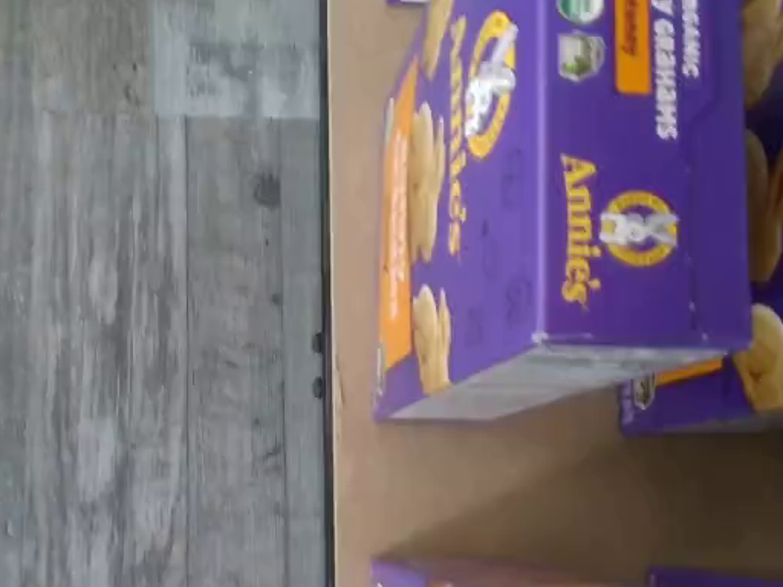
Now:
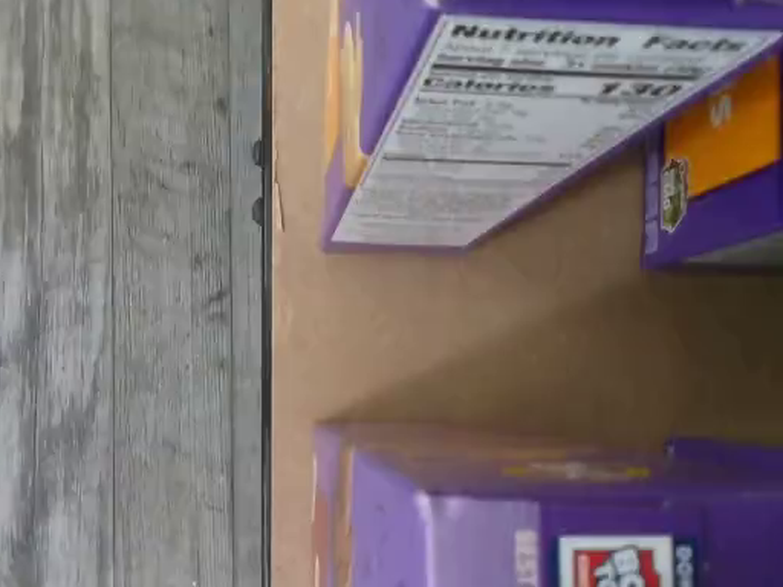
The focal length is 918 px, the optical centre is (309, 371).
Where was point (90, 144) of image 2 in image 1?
[170, 330]
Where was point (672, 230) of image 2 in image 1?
[644, 407]
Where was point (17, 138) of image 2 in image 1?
[111, 326]
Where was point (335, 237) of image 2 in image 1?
[393, 415]
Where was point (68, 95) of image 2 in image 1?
[152, 292]
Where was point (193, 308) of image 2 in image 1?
[253, 462]
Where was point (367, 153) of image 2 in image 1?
[453, 382]
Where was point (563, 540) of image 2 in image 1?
out of view
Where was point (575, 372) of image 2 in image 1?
[574, 515]
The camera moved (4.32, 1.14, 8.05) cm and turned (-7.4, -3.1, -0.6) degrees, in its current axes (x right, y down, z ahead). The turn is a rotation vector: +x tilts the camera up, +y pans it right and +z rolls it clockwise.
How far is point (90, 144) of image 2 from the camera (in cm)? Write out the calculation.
Match in image 1: (170, 330)
Lens distortion: small
Corrected for the turn = (170, 330) rotated by (7.4, 3.1, 0.6) degrees = (220, 209)
Shift in x = 220 - 90 = 130 px
Pixels from centre = 220 - 309 = -89 px
Depth = (focal length * move right - pixels from centre * move ahead) / shift = (918 * 4.32 - (-89) * 8.05) / 130 = (3965.76 - (-716.45)) / 130 = 4682.21 / 130 = 36.0 cm
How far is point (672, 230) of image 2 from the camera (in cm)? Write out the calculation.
Match in image 1: (644, 407)
Lens distortion: small
Corrected for the turn = (644, 407) rotated by (7.4, 3.1, 0.6) degrees = (703, 292)
Shift in y = 292 - 230 = 62 px
Pixels from centre = 292 - 371 = -79 px
Depth = (focal length * move down - pixels from centre * move ahead) / shift = (918 * 1.14 - (-79) * 8.05) / 62 = (1046.52 - (-635.95)) / 62 = 1682.47 / 62 = 27.1 cm
